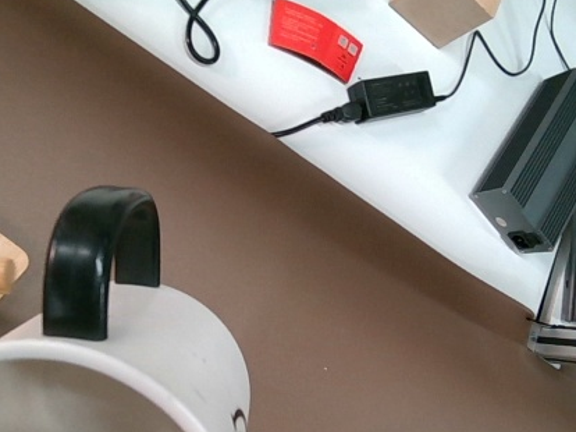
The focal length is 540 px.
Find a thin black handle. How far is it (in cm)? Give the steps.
Position in the image: (109, 226)
Edge pixels: (101, 187), (101, 339)
Size in pixels = 339 - 187 = 152 px
Real size: about 3.8 cm
Depth = focal length * real size / size in pixels = 540 * 3.8 / 152 = 13.5 cm
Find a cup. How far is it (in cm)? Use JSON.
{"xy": [91, 410], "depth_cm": 19.7}
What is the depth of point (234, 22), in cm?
57.1
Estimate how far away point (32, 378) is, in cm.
17.8
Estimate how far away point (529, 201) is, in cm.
68.1
